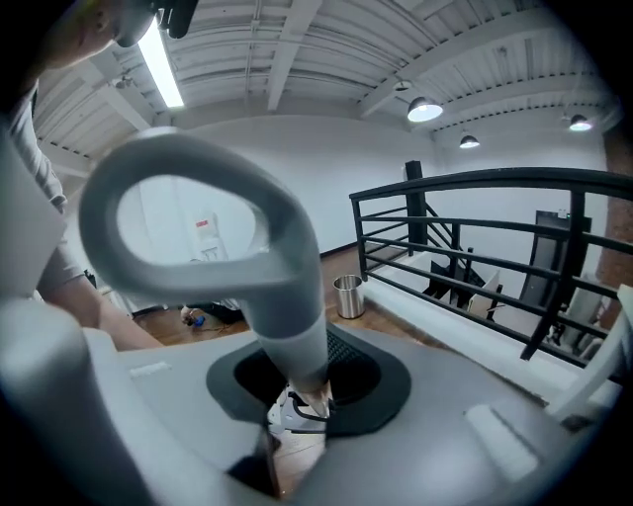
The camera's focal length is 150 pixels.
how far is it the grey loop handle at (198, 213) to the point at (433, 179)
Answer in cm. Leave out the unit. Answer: 255
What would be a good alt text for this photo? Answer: A close view of a looped object in front of the camera, inside a white-walled room with a railing.
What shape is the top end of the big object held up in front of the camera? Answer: A rounded open loop
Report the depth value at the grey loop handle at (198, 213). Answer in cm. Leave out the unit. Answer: 180
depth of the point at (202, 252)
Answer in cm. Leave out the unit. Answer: 181
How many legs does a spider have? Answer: A spider has eight legs.
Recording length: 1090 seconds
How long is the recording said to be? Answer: The recording is 1090 seconds long.
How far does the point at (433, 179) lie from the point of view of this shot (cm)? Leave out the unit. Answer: 61
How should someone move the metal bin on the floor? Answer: Lift it upright by the rim
